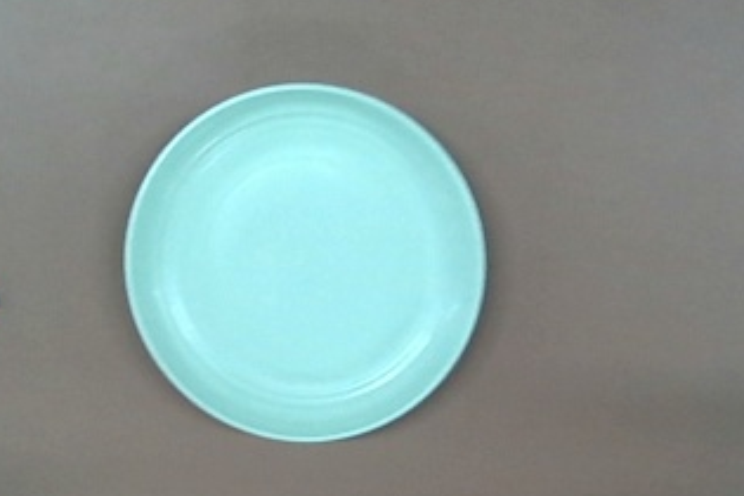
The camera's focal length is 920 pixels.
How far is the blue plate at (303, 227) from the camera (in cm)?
51.0
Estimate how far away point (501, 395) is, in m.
0.545
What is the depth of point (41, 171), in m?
0.524
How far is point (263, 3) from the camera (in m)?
0.499
